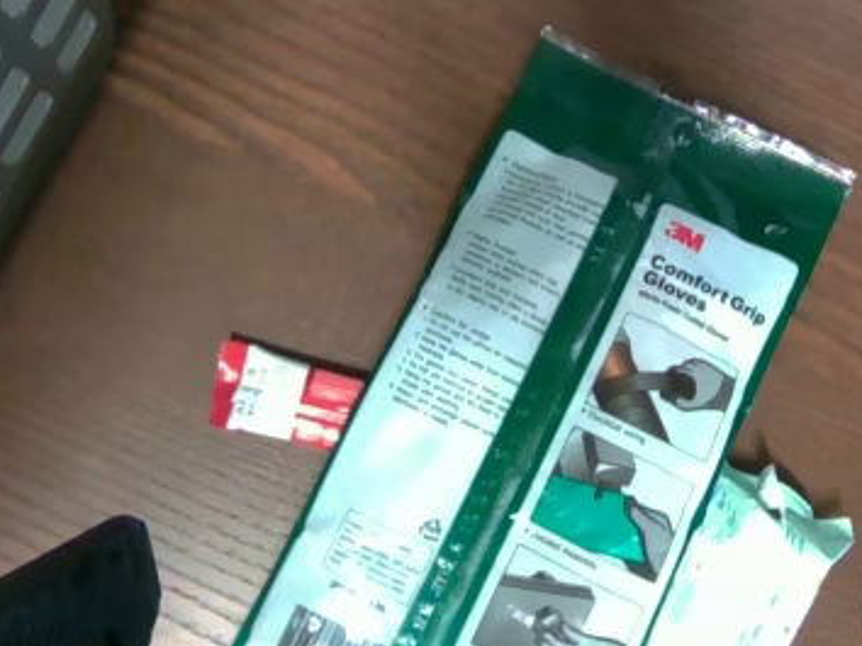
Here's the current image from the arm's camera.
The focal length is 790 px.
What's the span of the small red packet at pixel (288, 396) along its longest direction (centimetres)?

5.3 cm

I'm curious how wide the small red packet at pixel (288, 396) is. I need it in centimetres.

3.2 cm

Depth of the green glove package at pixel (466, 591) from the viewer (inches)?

11.2 in

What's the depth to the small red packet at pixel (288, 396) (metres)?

0.304 m

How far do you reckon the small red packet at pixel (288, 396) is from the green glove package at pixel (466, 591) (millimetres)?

99 mm

